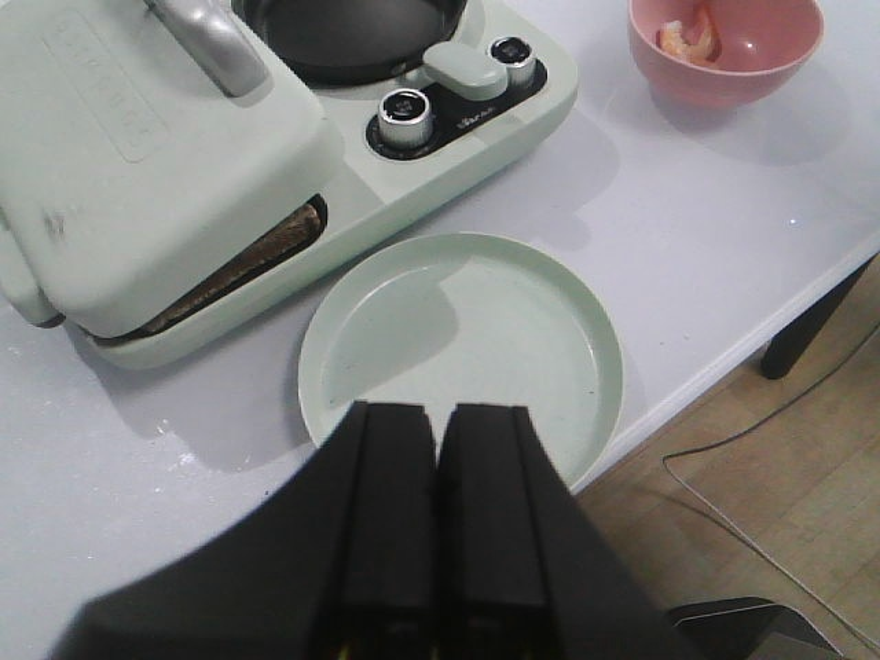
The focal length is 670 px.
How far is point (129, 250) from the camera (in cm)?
31.9
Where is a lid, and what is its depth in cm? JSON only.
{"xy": [142, 172], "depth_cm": 33.5}
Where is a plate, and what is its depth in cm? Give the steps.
Location: (450, 319)
Endpoints: (310, 323), (622, 376)
Span in the image = √((622 − 310)² + (376 − 323)²) = 316 px
Real span ≈ 18.2 cm
Depth = focal length × real span ÷ span in the image = 670 × 18.2 ÷ 316 = 38.6 cm
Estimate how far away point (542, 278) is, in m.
0.422
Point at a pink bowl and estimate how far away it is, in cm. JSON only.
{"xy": [767, 35], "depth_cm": 51.3}
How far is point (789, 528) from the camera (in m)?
1.114
